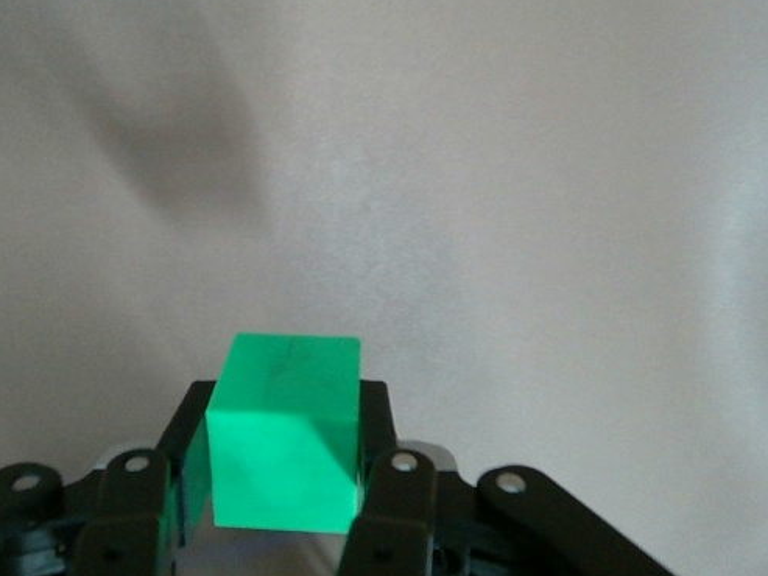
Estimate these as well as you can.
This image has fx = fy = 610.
Teleop here, how wide is the green cube so I can set the jaws? In m, please. A rough figure will do. Leave out the unit.
Answer:
0.03
